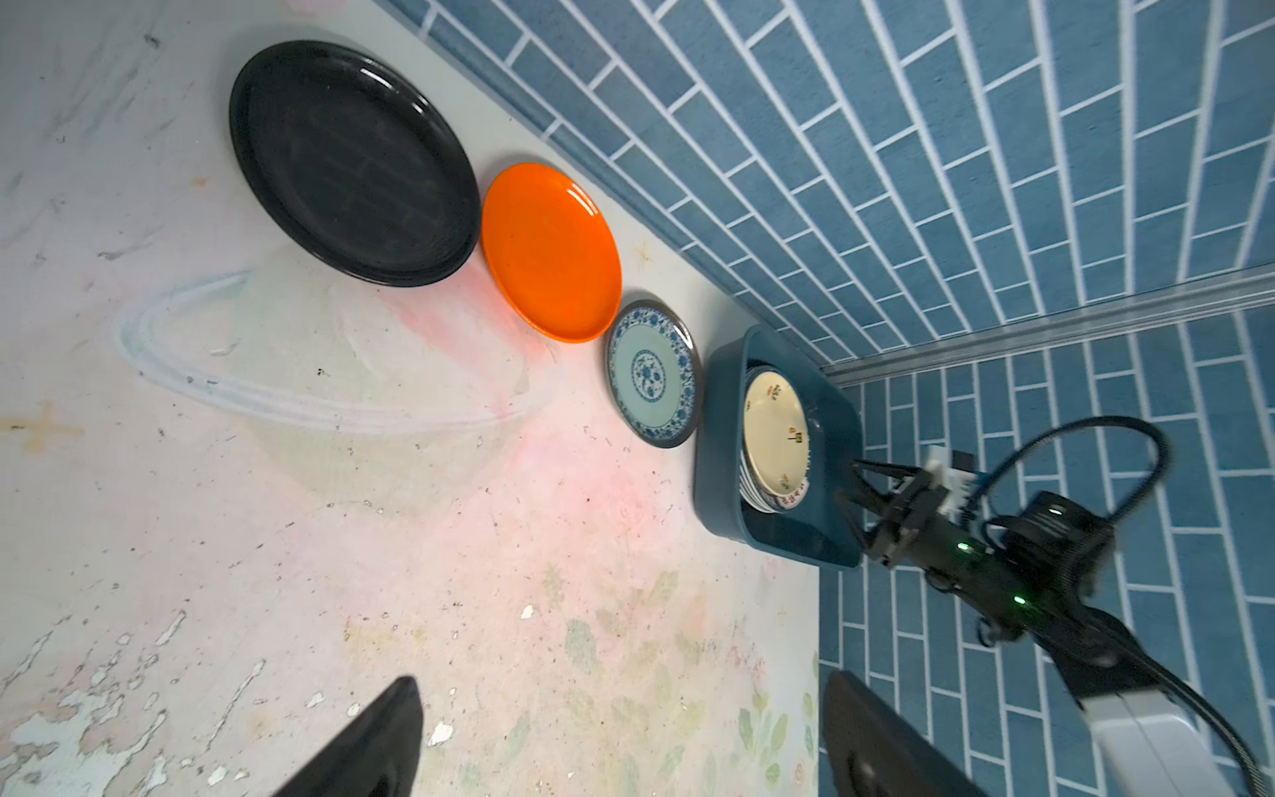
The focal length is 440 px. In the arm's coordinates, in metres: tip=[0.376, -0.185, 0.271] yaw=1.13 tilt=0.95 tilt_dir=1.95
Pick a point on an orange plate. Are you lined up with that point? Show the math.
Orange plate: pixel (549, 250)
Spot straight below the gripper: (324, 580)
Gap right in the picture ≈ 0.149 m
Gap up in the picture ≈ 0.261 m
Picture right, in the arm's axes = (cos(yaw), sin(yaw)) = (cos(1.13), sin(1.13)) = (0.427, 0.904)
Picture up, in the arm's axes = (-sin(yaw), cos(yaw)) = (-0.904, 0.427)
Move = gap right × picture right + gap up × picture up = 0.149 × (0.427, 0.904) + 0.261 × (-0.904, 0.427) = (-0.172, 0.246) m
Target = tip + move = (0.376, -0.185) + (-0.172, 0.246) = (0.204, 0.061) m
Length of the move = √((-0.172)² + 0.246²) = 0.300 m
Lined up (within 0.02 m)? 0.300 ≥ 0.02, so no
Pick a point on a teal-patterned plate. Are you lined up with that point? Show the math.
Teal-patterned plate: pixel (652, 376)
Spot straight below the gripper: (324, 580)
Gap right in the picture ≈ 0.287 m
Gap up in the picture ≈ 0.176 m
Picture right, in the arm's axes = (cos(yaw), sin(yaw)) = (cos(1.13), sin(1.13)) = (0.427, 0.904)
Picture up, in the arm's axes = (-sin(yaw), cos(yaw)) = (-0.904, 0.427)
Move = gap right × picture right + gap up × picture up = 0.287 × (0.427, 0.904) + 0.176 × (-0.904, 0.427) = (-0.037, 0.335) m
Target = tip + move = (0.376, -0.185) + (-0.037, 0.335) = (0.339, 0.150) m
Length of the move = √((-0.037)² + 0.335²) = 0.337 m
Lined up (within 0.02 m)? 0.337 ≥ 0.02, so no
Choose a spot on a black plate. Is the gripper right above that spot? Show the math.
Black plate: pixel (353, 161)
Spot straight below the gripper: (324, 580)
Gap right in the picture ≈ -0.009 m (measured in the arm's xy plane; from this camera angle, the point appears right of the landing spot)
Gap up in the picture ≈ 0.259 m
Picture right, in the arm's axes = (cos(yaw), sin(yaw)) = (cos(1.13), sin(1.13)) = (0.427, 0.904)
Picture up, in the arm's axes = (-sin(yaw), cos(yaw)) = (-0.904, 0.427)
Move = gap right × picture right + gap up × picture up = -0.009 × (0.427, 0.904) + 0.259 × (-0.904, 0.427) = (-0.238, 0.102) m
Target = tip + move = (0.376, -0.185) + (-0.238, 0.102) = (0.138, -0.083) m
Length of the move = √((-0.238)² + 0.102²) = 0.259 m
Lined up (within 0.02 m)? 0.259 ≥ 0.02, so no
